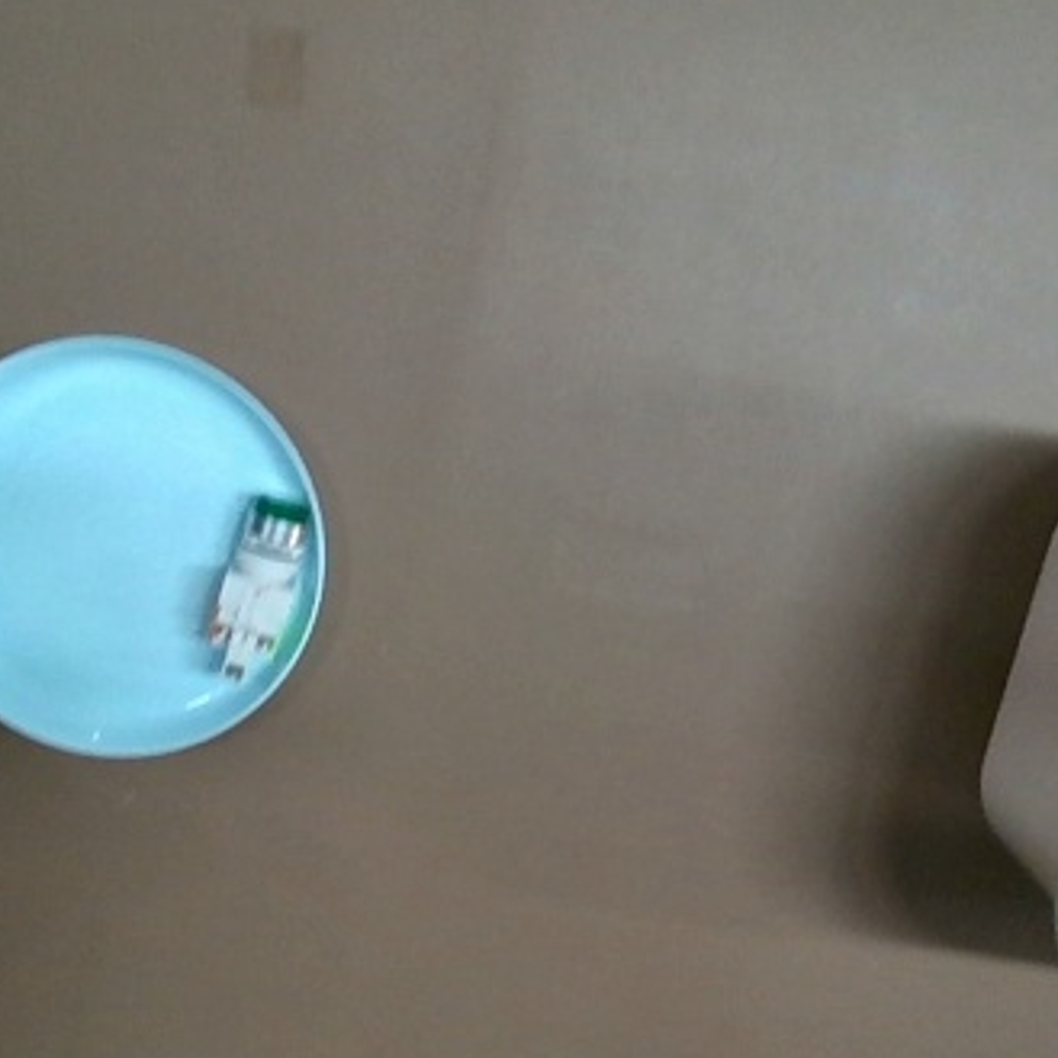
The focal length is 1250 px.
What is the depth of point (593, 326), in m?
0.55
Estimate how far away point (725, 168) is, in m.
0.53
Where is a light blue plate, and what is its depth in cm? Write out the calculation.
Pixel: (88, 480)
Opposite edges: (110, 339), (110, 754)
Apparent size = 754 - 339 = 415 px
Physical size: about 18.4 cm
Distance = focal length * physical size / apparent size = 1250 * 18.4 / 415 = 55.4 cm
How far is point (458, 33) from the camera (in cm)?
51.3
